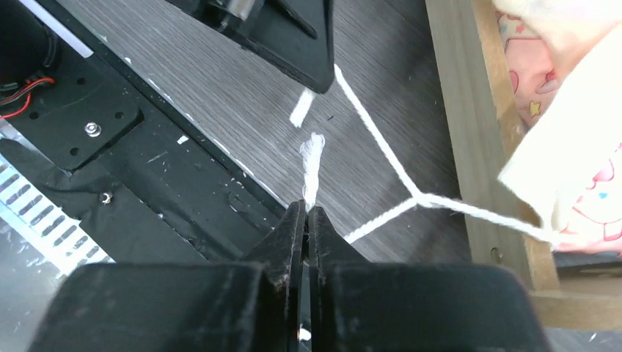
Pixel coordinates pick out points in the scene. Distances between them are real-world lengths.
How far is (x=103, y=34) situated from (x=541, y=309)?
0.354m

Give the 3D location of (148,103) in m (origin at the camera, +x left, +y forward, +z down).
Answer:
(0.135, 0.259, -0.060)

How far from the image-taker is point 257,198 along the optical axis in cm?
25.8

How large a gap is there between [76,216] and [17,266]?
1.86 inches

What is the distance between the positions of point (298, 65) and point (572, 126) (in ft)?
0.449

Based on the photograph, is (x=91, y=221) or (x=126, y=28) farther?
(x=126, y=28)

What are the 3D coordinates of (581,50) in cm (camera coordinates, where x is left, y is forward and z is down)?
(-14.2, 16.6, -6.7)

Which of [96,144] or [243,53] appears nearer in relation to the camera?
[96,144]

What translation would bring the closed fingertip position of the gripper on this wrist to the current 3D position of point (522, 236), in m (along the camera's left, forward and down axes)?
(-0.105, 0.003, 0.012)

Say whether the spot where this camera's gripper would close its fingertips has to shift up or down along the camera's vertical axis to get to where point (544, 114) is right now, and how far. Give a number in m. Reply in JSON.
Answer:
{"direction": "up", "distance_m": 0.044}

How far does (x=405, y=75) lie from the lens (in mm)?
309

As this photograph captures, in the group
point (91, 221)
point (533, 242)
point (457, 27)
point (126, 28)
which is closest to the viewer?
point (533, 242)

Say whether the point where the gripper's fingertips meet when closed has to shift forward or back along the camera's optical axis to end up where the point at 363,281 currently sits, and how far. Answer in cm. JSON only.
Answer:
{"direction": "back", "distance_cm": 11.6}

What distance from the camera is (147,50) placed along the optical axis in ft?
0.889

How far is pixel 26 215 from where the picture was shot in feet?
0.735

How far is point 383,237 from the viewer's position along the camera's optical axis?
266mm

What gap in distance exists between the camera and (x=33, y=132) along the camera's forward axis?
23.2cm

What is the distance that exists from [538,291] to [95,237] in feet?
0.893

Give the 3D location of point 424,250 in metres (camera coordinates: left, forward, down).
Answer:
(-0.095, 0.269, 0.062)

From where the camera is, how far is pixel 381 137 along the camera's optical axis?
0.288 meters

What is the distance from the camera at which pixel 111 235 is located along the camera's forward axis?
229 mm

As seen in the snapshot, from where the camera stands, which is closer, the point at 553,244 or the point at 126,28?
the point at 553,244

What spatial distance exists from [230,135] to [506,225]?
0.206 m

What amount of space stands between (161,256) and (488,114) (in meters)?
0.234

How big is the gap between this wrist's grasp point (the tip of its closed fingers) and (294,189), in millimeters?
114

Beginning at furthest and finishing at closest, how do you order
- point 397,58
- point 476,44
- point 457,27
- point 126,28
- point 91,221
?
point 397,58 → point 126,28 → point 91,221 → point 457,27 → point 476,44

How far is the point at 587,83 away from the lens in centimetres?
14.3
